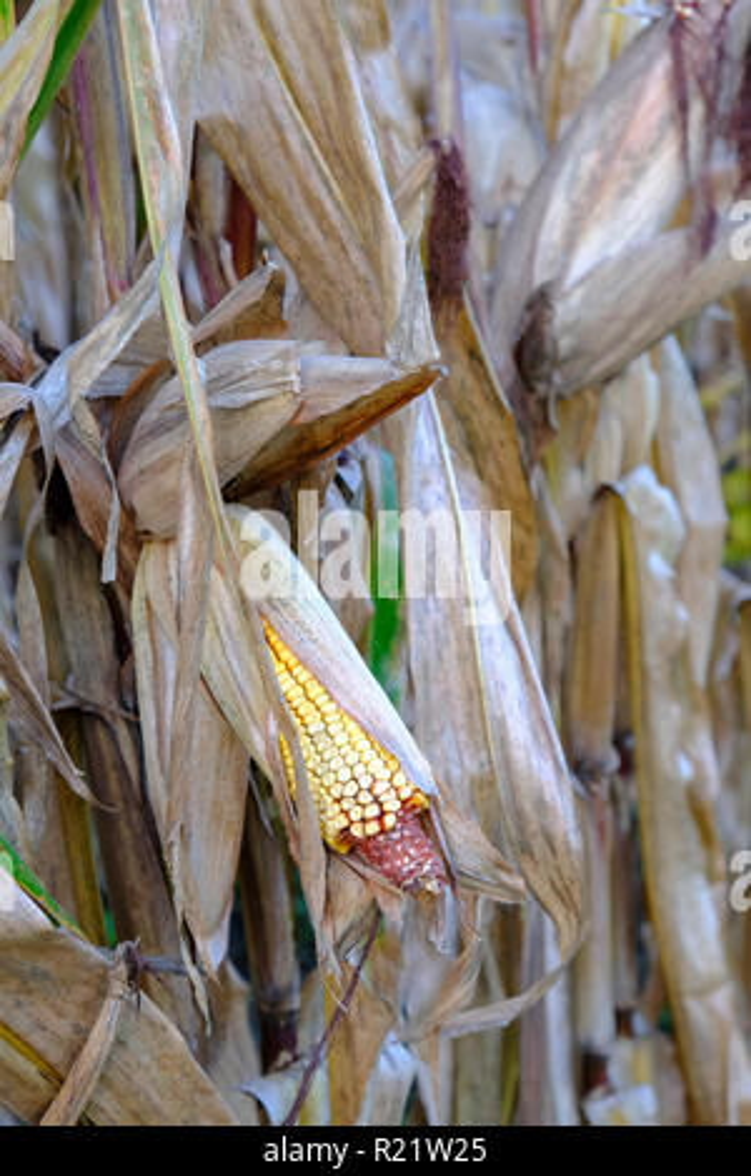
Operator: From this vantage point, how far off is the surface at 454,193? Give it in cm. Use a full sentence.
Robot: The surface at 454,193 has a depth from the camera of 96.1 cm.
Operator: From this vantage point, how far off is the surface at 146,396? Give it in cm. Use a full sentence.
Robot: The surface at 146,396 has a depth from the camera of 87.3 cm.
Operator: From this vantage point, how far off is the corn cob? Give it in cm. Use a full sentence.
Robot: The corn cob has a depth from the camera of 81.1 cm.
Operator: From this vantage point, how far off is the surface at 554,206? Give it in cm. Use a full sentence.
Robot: The surface at 554,206 has a depth from the camera of 103.1 cm.
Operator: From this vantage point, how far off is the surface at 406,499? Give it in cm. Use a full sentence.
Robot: The surface at 406,499 has a depth from the camera of 92.3 cm.
